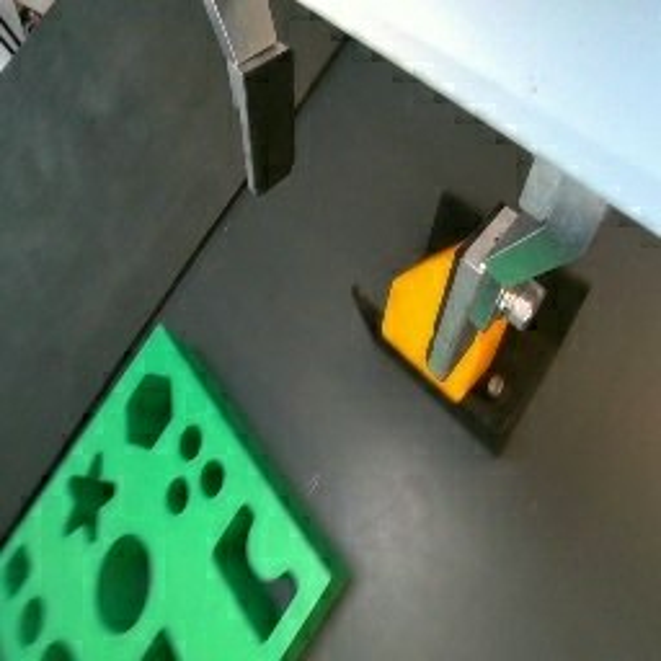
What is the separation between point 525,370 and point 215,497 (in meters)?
0.242

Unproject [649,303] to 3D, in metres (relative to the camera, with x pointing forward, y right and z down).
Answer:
(0.289, 0.236, -0.016)

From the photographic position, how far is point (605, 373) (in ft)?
0.938

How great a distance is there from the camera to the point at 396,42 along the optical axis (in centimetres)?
7.9

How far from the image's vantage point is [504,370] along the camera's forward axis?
30.2cm

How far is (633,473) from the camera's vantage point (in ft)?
0.866

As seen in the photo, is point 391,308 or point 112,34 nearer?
point 391,308

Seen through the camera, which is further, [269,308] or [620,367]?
[269,308]

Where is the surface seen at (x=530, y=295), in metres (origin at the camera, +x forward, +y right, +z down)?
(0.105, 0.054, -0.007)

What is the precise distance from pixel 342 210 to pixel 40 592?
0.364 m

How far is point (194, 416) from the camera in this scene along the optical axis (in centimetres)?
33.0

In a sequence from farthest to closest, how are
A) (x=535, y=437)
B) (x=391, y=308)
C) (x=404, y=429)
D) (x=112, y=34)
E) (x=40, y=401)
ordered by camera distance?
1. (x=40, y=401)
2. (x=112, y=34)
3. (x=404, y=429)
4. (x=535, y=437)
5. (x=391, y=308)

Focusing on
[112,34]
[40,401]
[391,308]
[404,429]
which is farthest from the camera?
[40,401]

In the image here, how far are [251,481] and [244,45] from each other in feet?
0.734

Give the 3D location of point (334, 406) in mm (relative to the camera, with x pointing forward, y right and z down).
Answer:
(346, 10, 47)

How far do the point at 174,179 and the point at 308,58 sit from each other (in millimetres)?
179

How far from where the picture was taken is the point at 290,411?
358 mm

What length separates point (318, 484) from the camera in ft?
1.088

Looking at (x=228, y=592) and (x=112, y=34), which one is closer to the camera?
(x=228, y=592)

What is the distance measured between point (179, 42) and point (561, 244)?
424mm

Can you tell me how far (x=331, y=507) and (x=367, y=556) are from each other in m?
0.040

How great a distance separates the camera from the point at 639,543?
0.253 m

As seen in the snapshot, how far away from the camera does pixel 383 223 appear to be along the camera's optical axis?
0.381 m
